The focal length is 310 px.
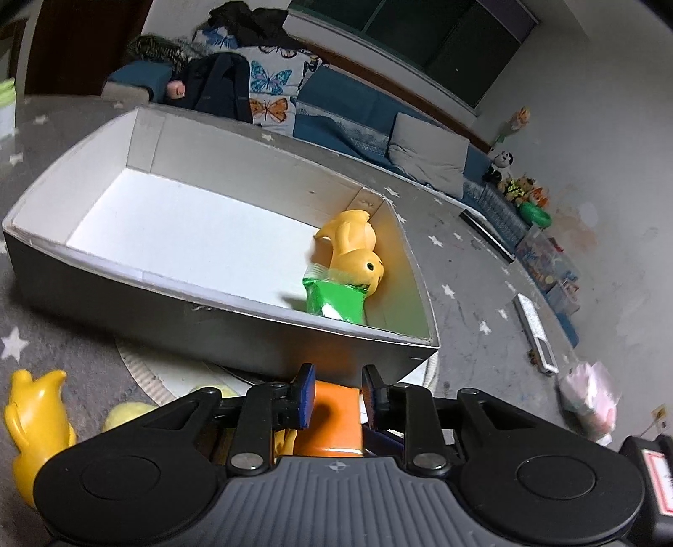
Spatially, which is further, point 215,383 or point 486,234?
point 486,234

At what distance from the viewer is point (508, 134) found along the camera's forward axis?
7.139 ft

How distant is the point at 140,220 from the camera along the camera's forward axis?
222mm

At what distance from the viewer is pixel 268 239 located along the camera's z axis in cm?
28.8

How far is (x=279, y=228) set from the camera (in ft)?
1.008

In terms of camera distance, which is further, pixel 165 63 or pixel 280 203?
pixel 165 63

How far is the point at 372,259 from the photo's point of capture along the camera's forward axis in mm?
261

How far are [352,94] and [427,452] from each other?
1.968 meters

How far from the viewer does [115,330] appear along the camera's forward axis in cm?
15.2

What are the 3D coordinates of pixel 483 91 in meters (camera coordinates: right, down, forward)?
(1.432, -2.026, 2.374)

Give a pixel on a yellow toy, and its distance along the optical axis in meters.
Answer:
[358, 253], 0.261 meters

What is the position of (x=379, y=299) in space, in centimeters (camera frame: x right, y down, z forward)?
(3.5, 0.3, 27.3)

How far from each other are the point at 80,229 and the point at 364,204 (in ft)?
0.902

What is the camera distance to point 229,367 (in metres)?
0.195

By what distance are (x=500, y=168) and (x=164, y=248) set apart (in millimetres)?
2616

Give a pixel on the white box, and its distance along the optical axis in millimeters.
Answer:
(177, 290), 130 millimeters

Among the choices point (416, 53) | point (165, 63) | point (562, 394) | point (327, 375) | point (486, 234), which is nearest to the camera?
point (327, 375)

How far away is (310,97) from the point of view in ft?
5.018

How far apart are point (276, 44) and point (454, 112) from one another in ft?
6.258
